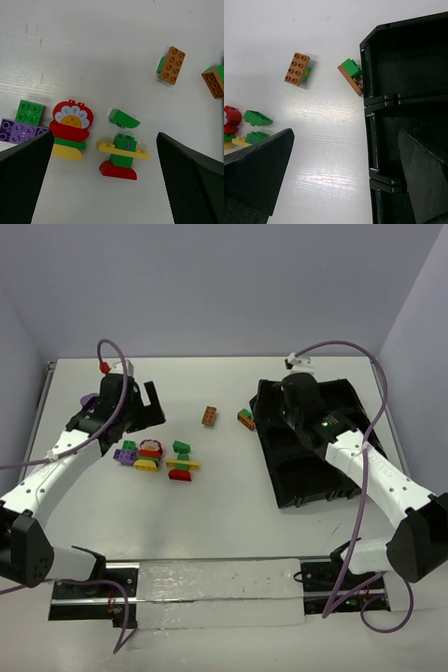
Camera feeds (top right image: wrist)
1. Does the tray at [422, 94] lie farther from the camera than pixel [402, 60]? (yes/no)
no
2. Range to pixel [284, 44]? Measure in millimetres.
422
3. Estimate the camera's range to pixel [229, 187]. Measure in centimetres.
7.7
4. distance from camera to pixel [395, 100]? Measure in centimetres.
25.8
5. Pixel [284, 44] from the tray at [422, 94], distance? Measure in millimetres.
322
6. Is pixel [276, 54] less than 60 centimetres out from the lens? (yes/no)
yes
